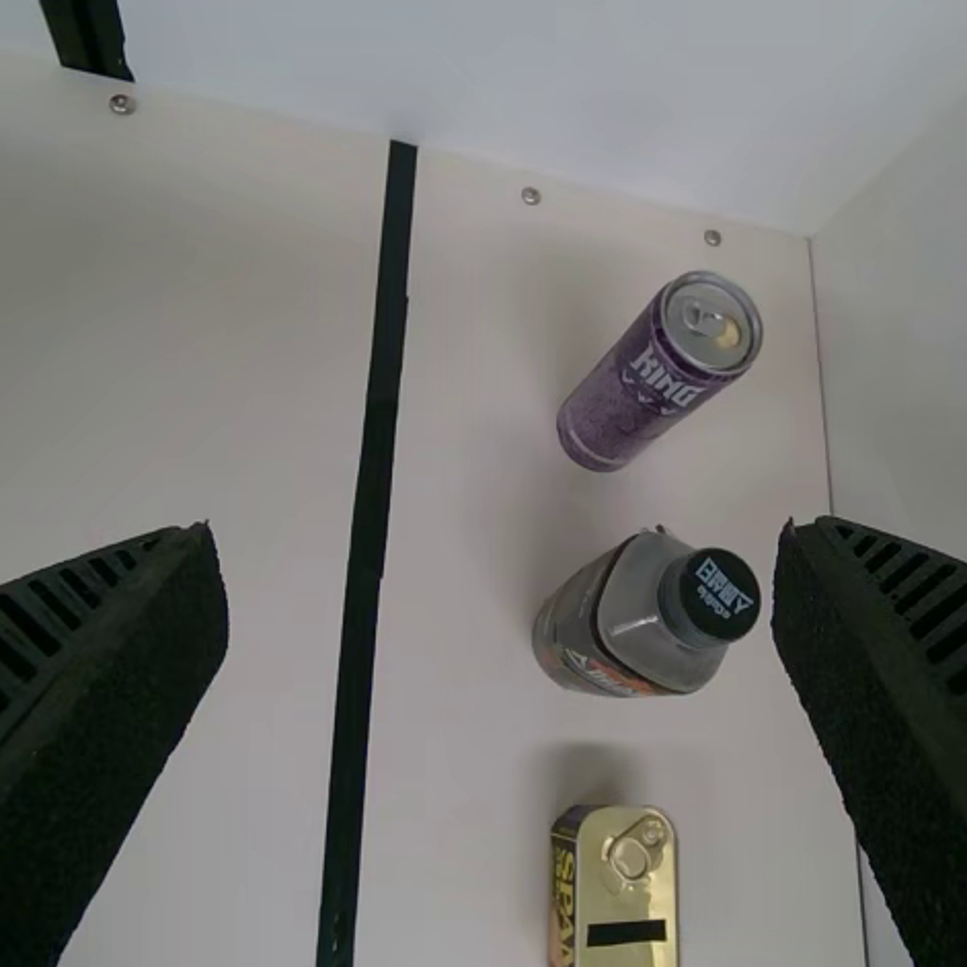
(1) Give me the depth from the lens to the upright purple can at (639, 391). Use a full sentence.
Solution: The distance from the camera to the upright purple can at (639, 391) comes out to 41.1 centimetres.
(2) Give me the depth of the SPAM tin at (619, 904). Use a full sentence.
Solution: The distance from the camera to the SPAM tin at (619, 904) comes out to 39.6 centimetres.
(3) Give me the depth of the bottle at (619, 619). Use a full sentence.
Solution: The distance from the camera to the bottle at (619, 619) comes out to 35.6 centimetres.
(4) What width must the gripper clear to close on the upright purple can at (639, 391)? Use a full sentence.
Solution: The width across the upright purple can at (639, 391) works out to 5.2 centimetres.
